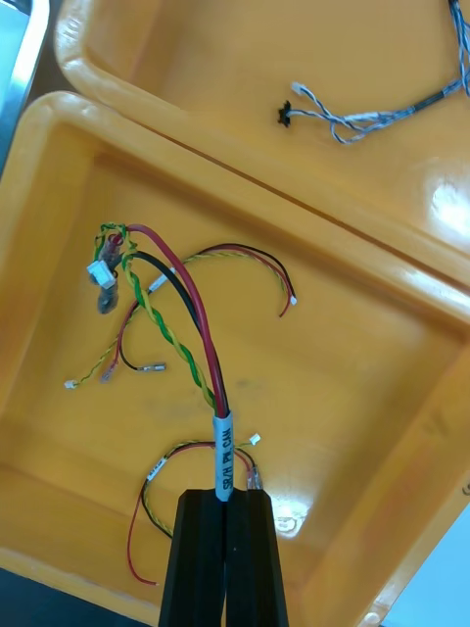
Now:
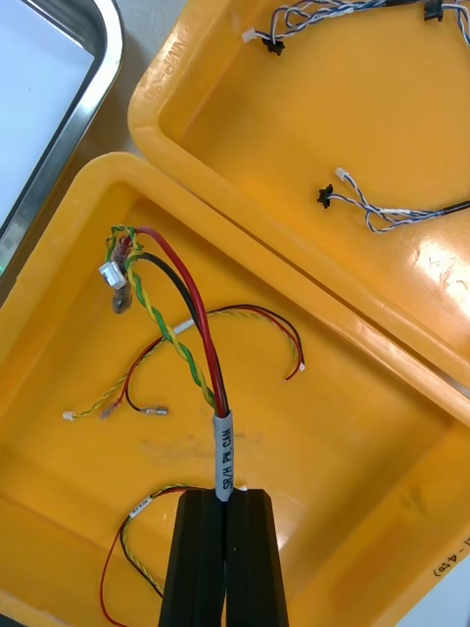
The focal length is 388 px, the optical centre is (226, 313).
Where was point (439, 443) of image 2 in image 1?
[456, 362]
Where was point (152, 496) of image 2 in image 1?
[166, 456]
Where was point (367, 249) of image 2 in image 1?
[340, 163]
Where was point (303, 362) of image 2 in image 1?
[293, 296]
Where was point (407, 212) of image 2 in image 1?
[375, 115]
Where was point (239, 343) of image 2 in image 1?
[224, 285]
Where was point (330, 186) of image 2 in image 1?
[287, 103]
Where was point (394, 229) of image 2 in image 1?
[364, 137]
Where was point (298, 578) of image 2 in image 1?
[330, 526]
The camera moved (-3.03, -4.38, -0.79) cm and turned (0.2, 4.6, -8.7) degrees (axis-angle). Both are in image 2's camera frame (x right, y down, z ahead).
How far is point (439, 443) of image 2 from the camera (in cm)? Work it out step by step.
Match in image 1: (456, 362)
Lens distortion: small
Without the rotation = (456, 362) rotated by (-0.2, -4.6, 8.7) degrees = (406, 392)
Disparity in y = 392 - 443 = -51 px
Pixels from centre = 392 - 313 = 79 px
Depth = (focal length * move down - pixels from centre * move ahead) / disparity = (388 * (-4.38) - 79 * (-0.79)) / (-51) = (-1699.44 - (-62.41)) / (-51) = -1637.03 / (-51) = 32.1 cm
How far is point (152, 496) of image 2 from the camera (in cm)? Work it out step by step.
Match in image 1: (166, 456)
Lens distortion: small
Without the rotation = (166, 456) rotated by (-0.2, -4.6, 8.7) degrees = (112, 447)
Disparity in y = 447 - 496 = -49 px
Pixels from centre = 447 - 313 = 134 px
Depth = (focal length * move down - pixels from centre * move ahead) / disparity = (388 * (-4.38) - 134 * (-0.79)) / (-49) = (-1699.44 - (-105.86)) / (-49) = -1593.58 / (-49) = 32.5 cm
